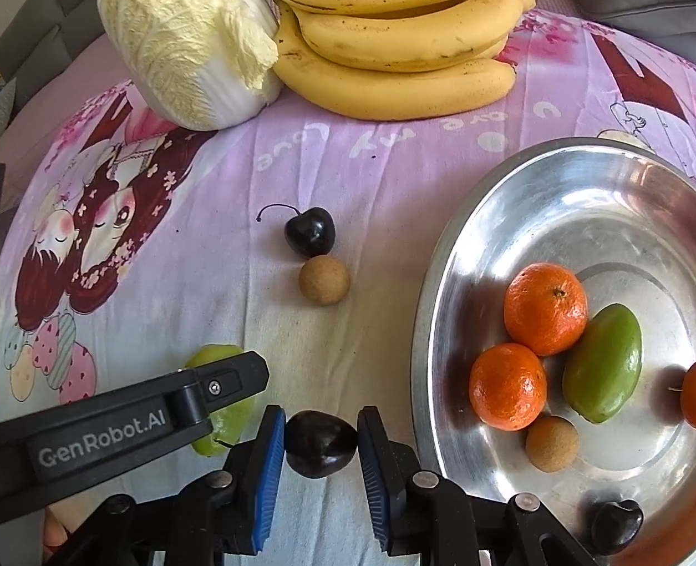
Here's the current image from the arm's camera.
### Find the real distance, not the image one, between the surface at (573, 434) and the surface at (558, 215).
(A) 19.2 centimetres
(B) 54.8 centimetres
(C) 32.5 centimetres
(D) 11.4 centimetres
D

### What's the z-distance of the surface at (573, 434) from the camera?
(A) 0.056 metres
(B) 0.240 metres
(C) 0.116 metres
C

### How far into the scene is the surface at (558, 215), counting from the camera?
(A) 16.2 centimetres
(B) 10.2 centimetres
A

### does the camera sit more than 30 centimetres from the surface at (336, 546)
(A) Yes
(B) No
B

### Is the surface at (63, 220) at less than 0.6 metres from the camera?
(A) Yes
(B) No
A

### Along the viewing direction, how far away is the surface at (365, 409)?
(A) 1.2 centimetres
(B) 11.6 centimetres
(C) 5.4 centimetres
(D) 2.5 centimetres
B

